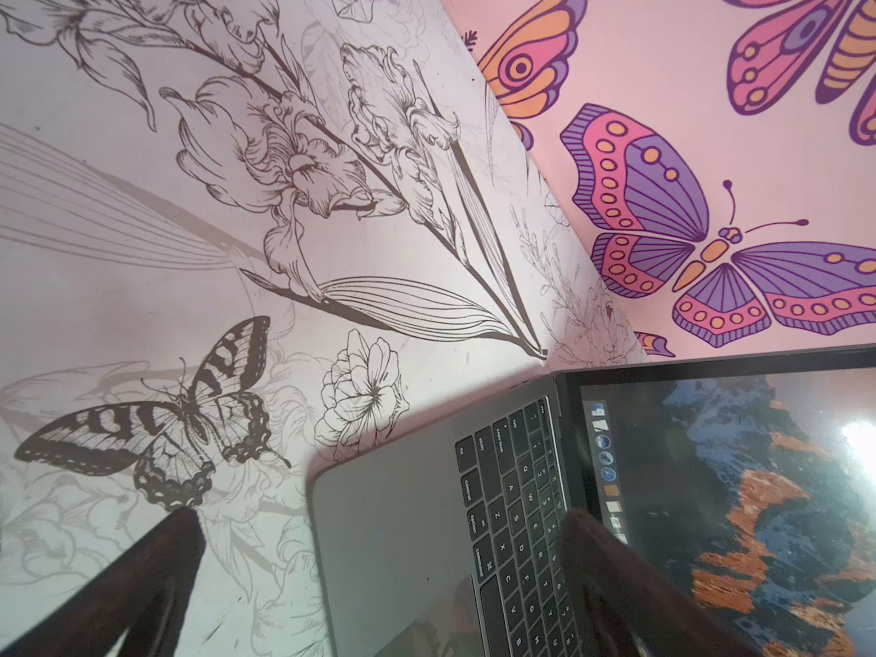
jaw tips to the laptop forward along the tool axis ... 13 cm
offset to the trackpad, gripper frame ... right 3 cm; down 15 cm; forward 5 cm
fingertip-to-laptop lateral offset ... right 19 cm
